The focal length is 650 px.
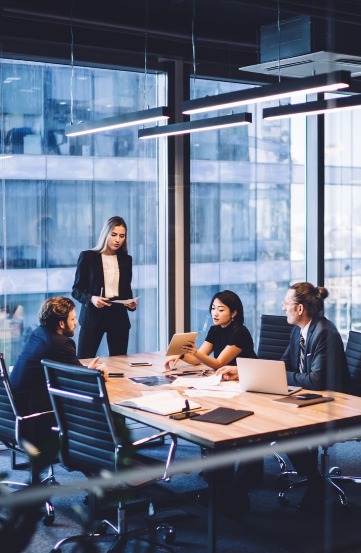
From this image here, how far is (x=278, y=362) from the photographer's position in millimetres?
3018

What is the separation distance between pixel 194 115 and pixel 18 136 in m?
1.70

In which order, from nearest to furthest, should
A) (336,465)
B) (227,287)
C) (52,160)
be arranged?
(336,465) → (52,160) → (227,287)

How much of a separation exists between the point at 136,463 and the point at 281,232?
15.4 feet

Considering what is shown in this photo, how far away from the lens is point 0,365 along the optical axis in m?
3.15

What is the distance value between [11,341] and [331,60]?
9.56ft

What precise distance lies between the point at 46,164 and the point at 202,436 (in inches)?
85.7

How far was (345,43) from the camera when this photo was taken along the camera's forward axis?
279cm

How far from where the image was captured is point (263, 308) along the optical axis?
19.1ft

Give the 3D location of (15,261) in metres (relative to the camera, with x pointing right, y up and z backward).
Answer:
(-1.16, 0.11, -4.60)

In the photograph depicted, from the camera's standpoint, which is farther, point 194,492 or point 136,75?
point 136,75

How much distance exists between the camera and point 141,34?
5090 millimetres

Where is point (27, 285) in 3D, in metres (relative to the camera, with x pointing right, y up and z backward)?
(-1.10, -0.06, -4.70)

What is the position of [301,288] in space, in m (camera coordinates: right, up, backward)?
(0.66, -0.07, -3.57)

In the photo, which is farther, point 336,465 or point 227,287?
point 227,287

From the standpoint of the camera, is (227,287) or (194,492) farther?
(227,287)

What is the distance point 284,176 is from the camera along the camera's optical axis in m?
6.11

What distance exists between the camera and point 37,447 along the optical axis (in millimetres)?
1176

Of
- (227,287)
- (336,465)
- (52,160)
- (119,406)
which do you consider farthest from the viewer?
(227,287)

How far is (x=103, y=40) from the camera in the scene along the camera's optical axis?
16.3 feet

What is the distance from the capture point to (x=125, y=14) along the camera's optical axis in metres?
4.84

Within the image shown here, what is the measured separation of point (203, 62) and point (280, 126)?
99 cm

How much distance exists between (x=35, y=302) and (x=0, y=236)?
547 mm
